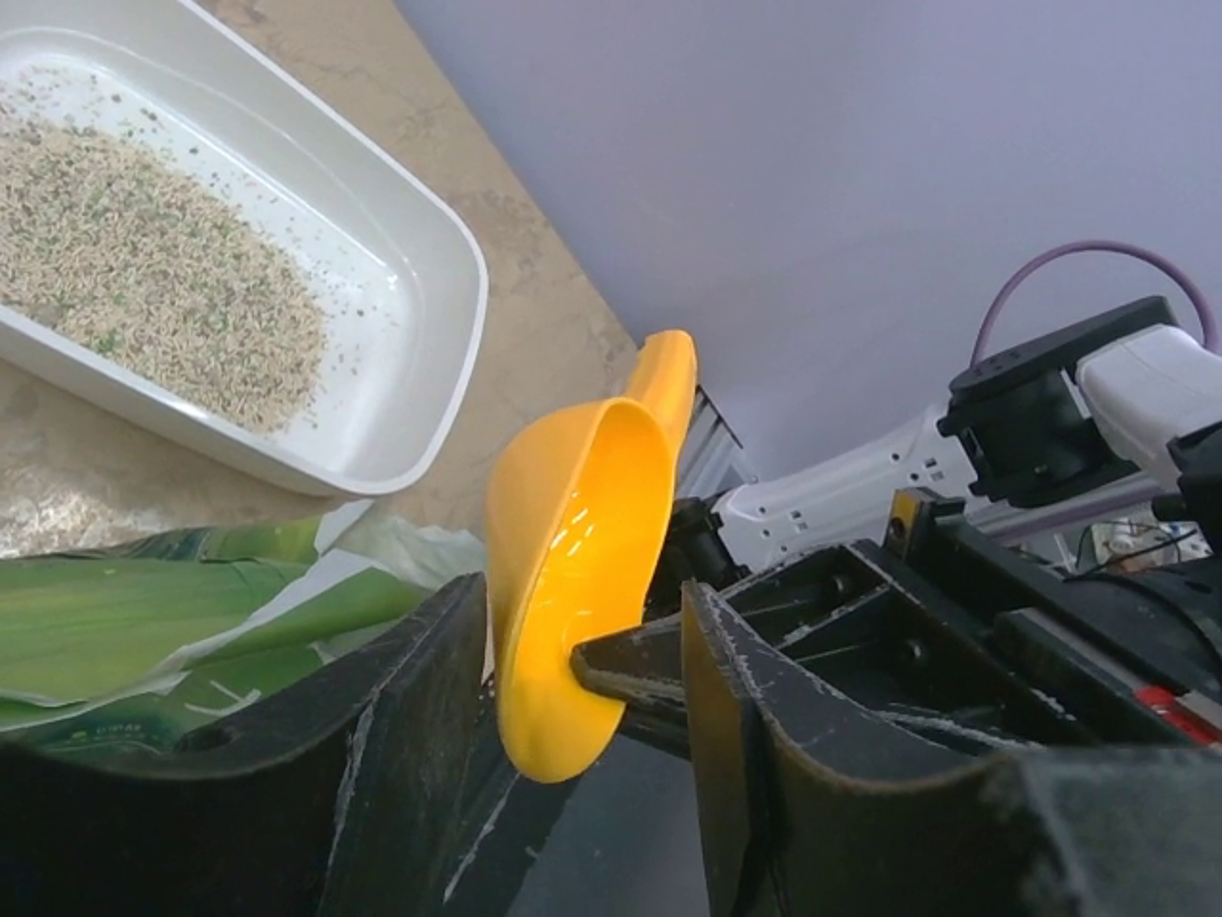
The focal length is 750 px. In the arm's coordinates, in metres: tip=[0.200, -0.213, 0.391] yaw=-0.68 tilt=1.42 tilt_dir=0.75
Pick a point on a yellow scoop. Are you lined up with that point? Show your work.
Yellow scoop: at (604, 516)
Where the gripper would land, going straight down: (119, 771)
Error right in the image ≈ 0.035 m
Error up in the image ≈ 0.039 m
Image right, in the arm's axes = (cos(yaw), sin(yaw)) = (cos(-0.68), sin(-0.68)) = (0.778, -0.629)
Image up, in the arm's axes = (-sin(yaw), cos(yaw)) = (0.629, 0.778)
Move = error right * image right + error up * image up = 0.035 * (0.778, -0.629) + 0.039 * (0.629, 0.778) = (0.052, 0.008) m
Goal = tip + move = (0.200, -0.213) + (0.052, 0.008) = (0.252, -0.205) m
Length of the move = sqrt(0.052^2 + 0.008^2) = 0.053 m
Lined up (within 0.02 m)? 0.053 >= 0.02, so no
